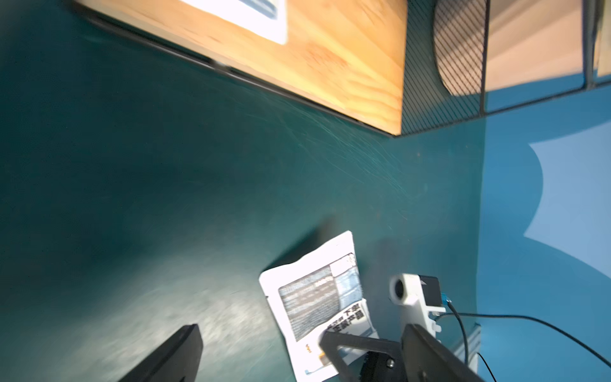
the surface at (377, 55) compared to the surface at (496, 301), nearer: surface at (377, 55)
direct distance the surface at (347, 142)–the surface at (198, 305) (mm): 190
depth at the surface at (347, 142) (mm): 226
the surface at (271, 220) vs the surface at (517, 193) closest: surface at (271, 220)
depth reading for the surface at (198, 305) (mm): 146
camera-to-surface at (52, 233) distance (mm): 104
